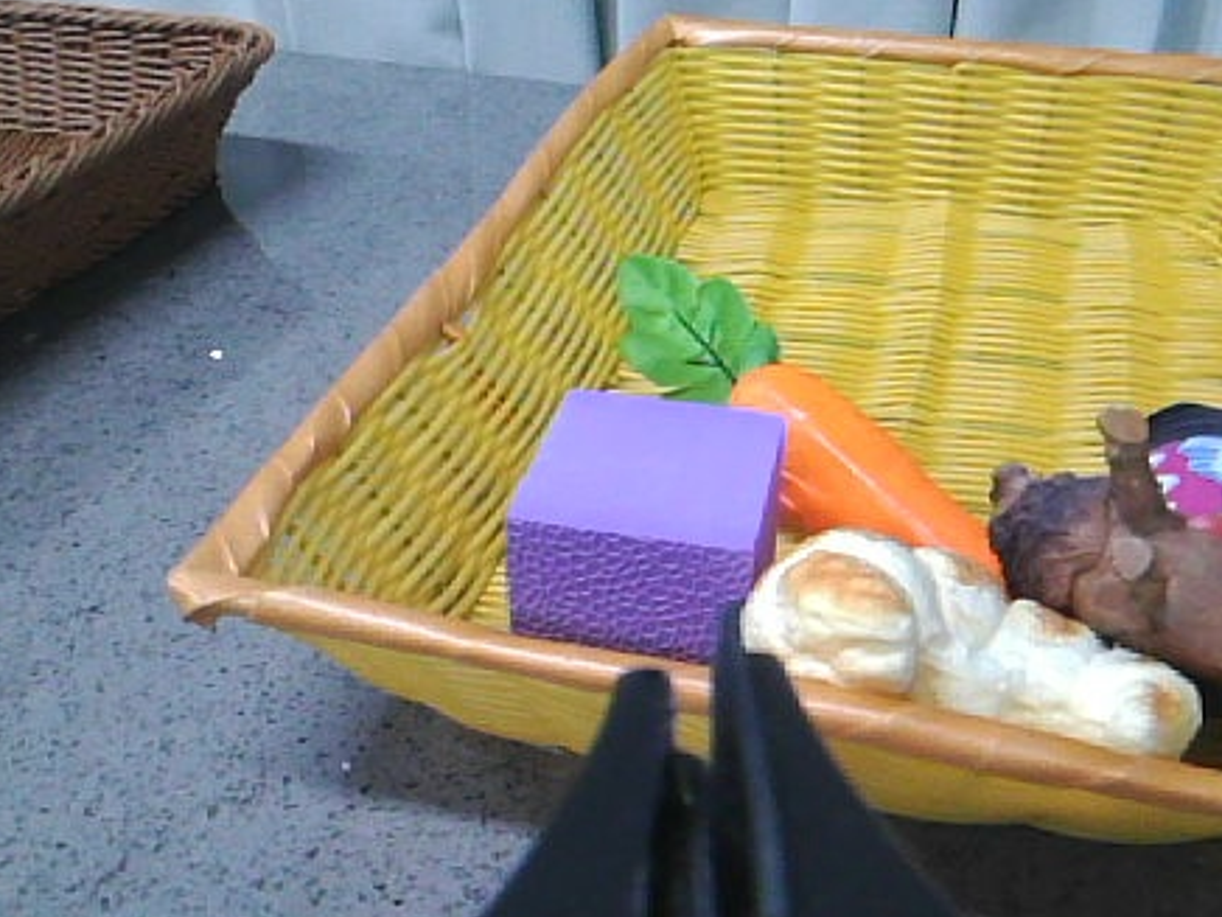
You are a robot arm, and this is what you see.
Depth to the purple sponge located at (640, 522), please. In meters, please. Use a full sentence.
From the viewpoint of this photo, the purple sponge located at (640, 522) is 0.319 meters away.
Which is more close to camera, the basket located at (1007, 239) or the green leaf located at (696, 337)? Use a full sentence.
The nearer to the camera, of the basket located at (1007, 239) and the green leaf located at (696, 337), is the green leaf.
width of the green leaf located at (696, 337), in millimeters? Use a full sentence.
The span of the green leaf located at (696, 337) from edge to edge is 52 millimeters.
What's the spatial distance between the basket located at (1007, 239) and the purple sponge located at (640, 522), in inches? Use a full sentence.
From the basket located at (1007, 239) to the purple sponge located at (640, 522) it is 12.7 inches.
